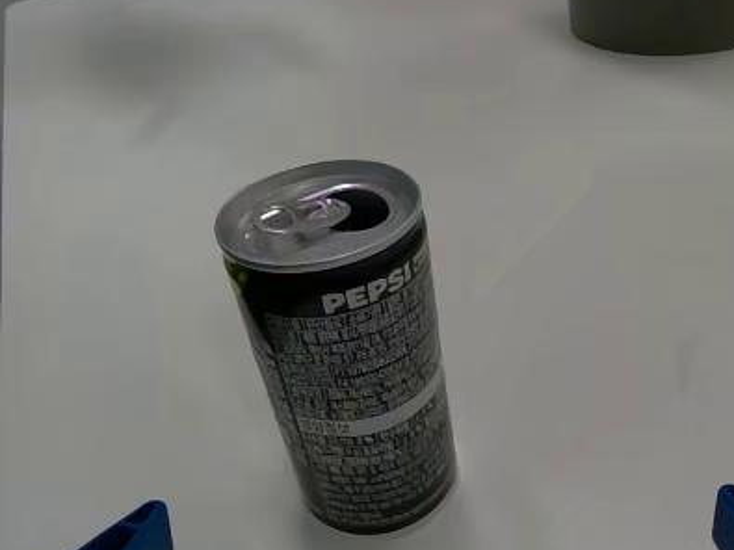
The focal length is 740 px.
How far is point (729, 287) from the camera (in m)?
0.309
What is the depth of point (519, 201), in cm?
38.2
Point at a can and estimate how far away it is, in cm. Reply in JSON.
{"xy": [335, 292], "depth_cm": 16.7}
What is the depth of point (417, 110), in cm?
48.9
